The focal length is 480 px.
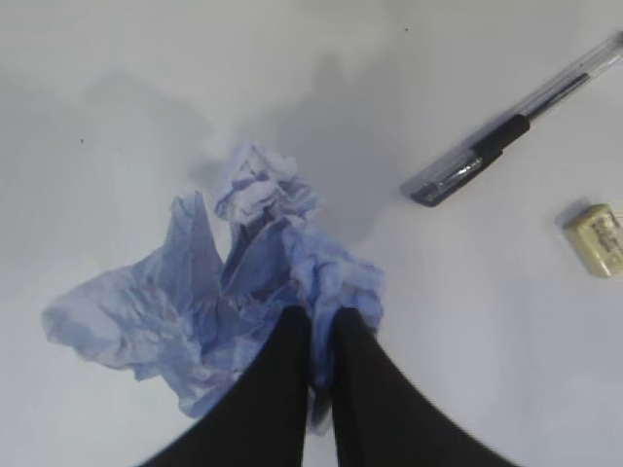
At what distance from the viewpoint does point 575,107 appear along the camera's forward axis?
0.791ft

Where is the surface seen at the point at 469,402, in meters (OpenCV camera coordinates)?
(0.077, 0.090, 0.236)

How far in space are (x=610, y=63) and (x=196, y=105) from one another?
205 millimetres

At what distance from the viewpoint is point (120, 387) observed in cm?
20.9

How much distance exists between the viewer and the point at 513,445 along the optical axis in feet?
0.79

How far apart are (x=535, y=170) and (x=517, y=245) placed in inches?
1.50

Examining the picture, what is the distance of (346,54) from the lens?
0.724 ft

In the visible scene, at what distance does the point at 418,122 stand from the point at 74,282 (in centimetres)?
16.9

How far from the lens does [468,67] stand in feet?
0.76

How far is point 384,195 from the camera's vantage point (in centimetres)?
22.6

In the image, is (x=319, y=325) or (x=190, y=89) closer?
(x=319, y=325)

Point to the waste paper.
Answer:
(228, 292)

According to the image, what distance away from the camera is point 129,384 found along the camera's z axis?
20.9cm

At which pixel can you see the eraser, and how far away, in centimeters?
(595,236), 23.4 centimeters

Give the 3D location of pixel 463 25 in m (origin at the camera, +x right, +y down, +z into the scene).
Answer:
(0.072, -0.092, 0.230)

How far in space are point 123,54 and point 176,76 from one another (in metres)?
0.02

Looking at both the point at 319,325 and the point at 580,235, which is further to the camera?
the point at 580,235

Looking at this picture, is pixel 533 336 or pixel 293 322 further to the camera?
pixel 533 336

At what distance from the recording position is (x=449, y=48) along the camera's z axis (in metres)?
0.23
